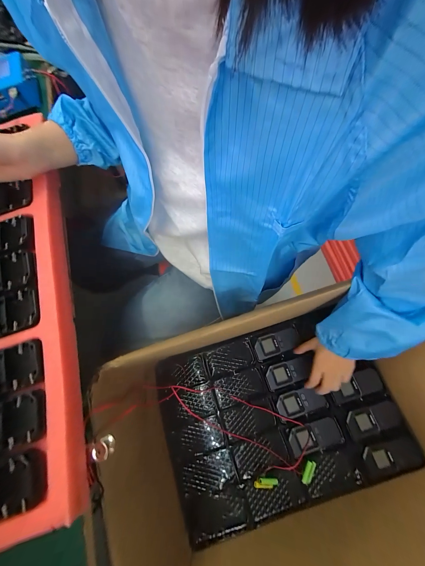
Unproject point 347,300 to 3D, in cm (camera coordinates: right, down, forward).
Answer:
(22.5, 3.0, 35.2)

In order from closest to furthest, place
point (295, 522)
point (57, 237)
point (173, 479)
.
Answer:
1. point (57, 237)
2. point (295, 522)
3. point (173, 479)

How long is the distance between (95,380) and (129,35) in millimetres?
391

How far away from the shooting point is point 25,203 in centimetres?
32.2

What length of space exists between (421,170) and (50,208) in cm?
42.2

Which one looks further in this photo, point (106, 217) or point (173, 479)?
point (106, 217)

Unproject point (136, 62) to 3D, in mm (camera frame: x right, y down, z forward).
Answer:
(-58, -170, 163)

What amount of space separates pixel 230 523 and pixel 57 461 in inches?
17.73

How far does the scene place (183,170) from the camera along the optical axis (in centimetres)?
23.4

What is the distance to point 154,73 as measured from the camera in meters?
0.160

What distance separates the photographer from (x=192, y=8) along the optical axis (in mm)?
117

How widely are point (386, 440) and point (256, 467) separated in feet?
0.955

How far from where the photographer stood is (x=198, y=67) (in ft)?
0.465

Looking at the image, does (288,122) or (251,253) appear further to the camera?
(251,253)

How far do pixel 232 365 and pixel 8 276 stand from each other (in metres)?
0.482

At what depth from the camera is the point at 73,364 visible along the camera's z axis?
0.890ft

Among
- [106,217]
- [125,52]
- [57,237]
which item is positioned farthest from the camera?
[106,217]

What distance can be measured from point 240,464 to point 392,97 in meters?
0.640

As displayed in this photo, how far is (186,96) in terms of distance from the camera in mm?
161

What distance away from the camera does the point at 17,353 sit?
10.19 inches

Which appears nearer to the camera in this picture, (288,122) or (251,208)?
(288,122)

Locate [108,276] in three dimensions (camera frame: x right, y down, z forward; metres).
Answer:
(-0.299, -0.019, 0.611)

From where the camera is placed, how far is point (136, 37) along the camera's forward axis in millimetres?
144
